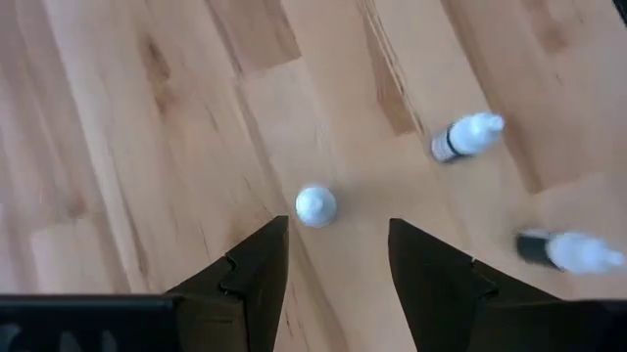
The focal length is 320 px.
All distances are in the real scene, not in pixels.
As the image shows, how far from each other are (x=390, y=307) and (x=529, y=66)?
158 mm

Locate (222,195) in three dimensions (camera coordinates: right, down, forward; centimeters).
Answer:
(-5.1, 0.9, 17.4)

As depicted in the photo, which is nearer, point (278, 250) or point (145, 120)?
point (278, 250)

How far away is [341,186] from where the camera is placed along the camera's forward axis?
0.571ft

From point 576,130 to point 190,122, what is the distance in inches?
8.55

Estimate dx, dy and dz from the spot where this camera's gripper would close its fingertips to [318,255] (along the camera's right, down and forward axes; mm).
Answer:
(-9, 22, 60)

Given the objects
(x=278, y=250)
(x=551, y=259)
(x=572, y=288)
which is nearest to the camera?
(x=278, y=250)

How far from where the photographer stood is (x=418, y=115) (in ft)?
0.58

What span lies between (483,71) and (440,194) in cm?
7.6

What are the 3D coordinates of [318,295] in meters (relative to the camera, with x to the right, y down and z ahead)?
(0.002, 0.062, 0.167)

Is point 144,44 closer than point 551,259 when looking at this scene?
No

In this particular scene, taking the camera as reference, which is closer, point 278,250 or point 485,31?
point 278,250

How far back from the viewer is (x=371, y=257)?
169 millimetres

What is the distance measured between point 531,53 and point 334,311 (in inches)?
7.24

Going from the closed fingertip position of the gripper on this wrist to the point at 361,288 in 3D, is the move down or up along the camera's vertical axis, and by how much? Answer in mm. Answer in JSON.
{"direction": "down", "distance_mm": 39}

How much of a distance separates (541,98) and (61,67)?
0.28 metres

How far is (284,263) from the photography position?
9.1cm

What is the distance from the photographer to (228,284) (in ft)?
0.20

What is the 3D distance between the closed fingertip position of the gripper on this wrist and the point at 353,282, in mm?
69

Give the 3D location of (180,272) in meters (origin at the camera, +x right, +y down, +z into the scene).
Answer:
(-0.073, 0.050, 0.170)

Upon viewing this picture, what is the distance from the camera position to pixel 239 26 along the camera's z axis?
0.19 m

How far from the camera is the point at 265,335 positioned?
72 mm

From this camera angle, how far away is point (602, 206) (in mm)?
171

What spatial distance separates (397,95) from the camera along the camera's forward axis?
0.18 metres

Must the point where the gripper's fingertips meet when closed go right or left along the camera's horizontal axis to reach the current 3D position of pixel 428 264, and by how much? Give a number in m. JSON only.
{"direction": "right", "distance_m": 0.018}

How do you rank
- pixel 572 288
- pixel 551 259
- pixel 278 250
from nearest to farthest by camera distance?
pixel 278 250, pixel 551 259, pixel 572 288

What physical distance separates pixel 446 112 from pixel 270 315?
0.488 ft
